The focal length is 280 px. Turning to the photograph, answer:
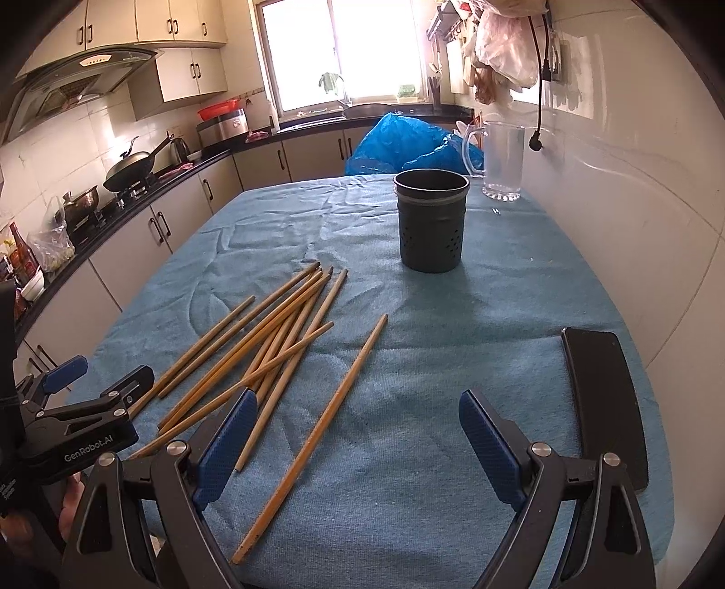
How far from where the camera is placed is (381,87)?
4.900 feet

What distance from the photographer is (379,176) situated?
57.9cm

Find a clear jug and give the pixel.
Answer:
[501,160]

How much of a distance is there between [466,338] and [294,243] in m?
0.278

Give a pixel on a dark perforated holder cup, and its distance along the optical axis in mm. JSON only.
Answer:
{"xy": [432, 221], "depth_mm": 259}

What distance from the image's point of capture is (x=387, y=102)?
5.130ft

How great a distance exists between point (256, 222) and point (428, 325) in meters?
0.388

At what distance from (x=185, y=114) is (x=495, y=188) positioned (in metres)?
2.244

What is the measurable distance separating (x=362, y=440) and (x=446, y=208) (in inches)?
8.60

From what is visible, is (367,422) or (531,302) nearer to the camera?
(367,422)

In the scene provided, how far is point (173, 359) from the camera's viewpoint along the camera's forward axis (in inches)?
9.96

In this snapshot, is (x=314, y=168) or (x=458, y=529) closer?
(x=458, y=529)

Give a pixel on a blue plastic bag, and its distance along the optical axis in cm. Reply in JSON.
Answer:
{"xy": [408, 142], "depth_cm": 74.6}

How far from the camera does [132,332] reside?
296mm

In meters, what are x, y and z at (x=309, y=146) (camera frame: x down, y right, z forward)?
(-0.946, -0.269, 1.351)

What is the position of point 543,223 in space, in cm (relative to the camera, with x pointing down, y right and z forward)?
(-15.2, 31.2, 37.2)

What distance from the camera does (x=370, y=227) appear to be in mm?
400

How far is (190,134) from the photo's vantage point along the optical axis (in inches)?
59.96

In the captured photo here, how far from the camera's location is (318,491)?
154mm

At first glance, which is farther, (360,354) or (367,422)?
(360,354)
